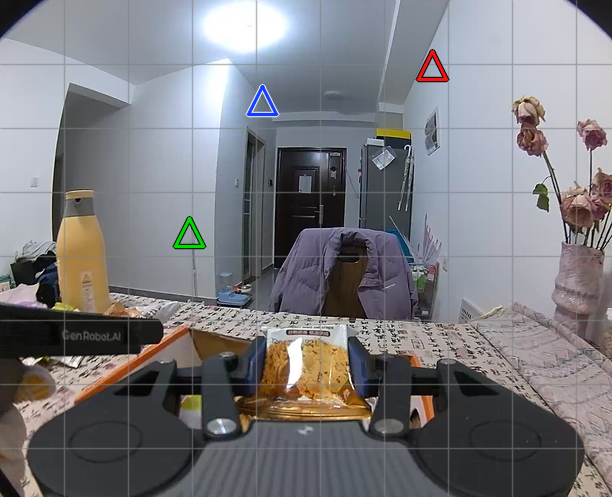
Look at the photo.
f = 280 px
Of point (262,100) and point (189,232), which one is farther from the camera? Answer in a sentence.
Measured from the camera, the farther of point (189,232) and point (262,100) is point (262,100).

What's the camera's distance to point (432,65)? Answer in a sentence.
Point (432,65) lies at roughly 1.69 m from the camera.

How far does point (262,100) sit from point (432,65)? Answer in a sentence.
The distance from point (432,65) to point (262,100) is 2.69 m.

